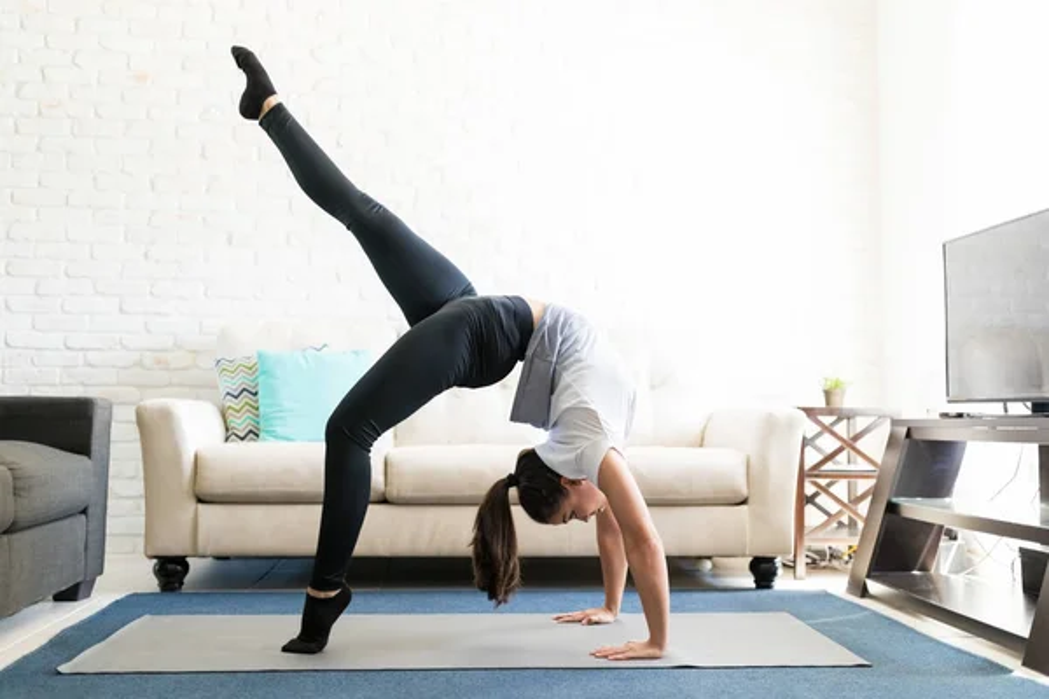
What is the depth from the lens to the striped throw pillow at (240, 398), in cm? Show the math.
Edges: (236, 357), (243, 441)
True size parallel to the image plane: about 32.6 cm
Size in the image = sqrt((243 - 236)^2 + (441 - 357)^2) = 84 px
Focal length: about 1030 px
Distance from the camera = focal length * true size / size in the image = 1030 * 32.6 / 84 = 399.7 cm
